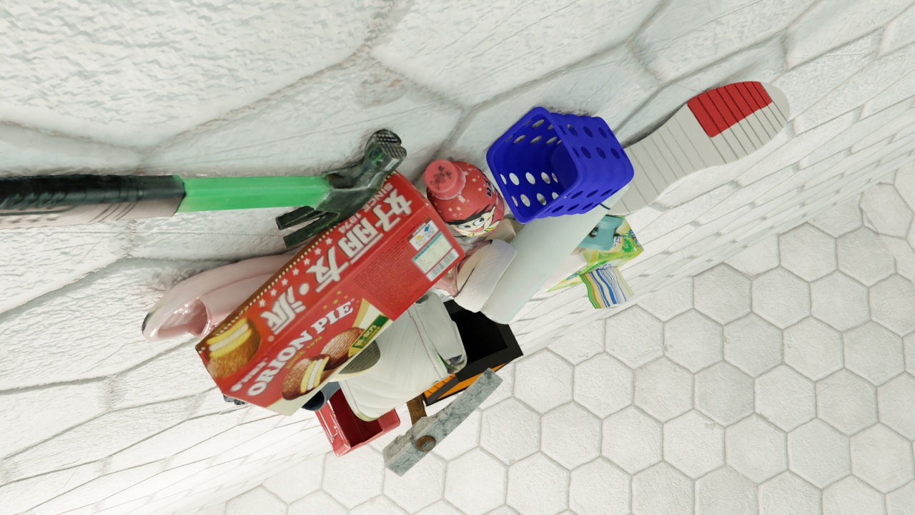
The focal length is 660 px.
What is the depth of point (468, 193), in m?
0.59
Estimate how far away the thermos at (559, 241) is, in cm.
79.4
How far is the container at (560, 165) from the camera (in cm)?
64.3
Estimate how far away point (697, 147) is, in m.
0.77
